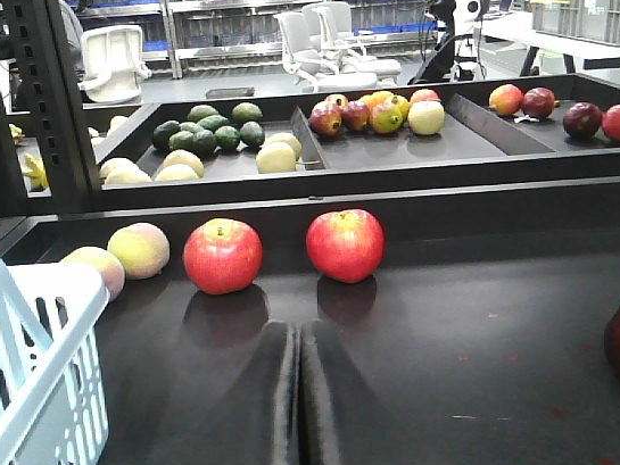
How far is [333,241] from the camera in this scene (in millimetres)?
679

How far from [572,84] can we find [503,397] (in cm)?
124.9

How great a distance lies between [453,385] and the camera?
0.524 m

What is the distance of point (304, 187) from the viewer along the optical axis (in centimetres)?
89.8

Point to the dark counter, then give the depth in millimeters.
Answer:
(481,355), 563 millimeters

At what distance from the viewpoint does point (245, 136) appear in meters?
1.295

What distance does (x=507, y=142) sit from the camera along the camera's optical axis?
116.3 cm

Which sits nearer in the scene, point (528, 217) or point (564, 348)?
point (564, 348)

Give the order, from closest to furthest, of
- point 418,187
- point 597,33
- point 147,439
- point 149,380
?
point 147,439 → point 149,380 → point 418,187 → point 597,33

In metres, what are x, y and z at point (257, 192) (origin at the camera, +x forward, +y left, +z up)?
(0.899, 0.085, 0.064)

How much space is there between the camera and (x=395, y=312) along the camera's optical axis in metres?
0.647

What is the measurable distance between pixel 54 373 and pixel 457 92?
1378 millimetres

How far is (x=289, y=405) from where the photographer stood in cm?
8.9

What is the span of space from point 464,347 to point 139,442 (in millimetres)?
323

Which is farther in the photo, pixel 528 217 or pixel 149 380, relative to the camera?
pixel 528 217

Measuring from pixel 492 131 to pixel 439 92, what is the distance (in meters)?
0.312

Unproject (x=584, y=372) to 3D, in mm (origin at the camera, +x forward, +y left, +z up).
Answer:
(530, -252, -129)

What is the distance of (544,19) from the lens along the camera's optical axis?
7.913 ft
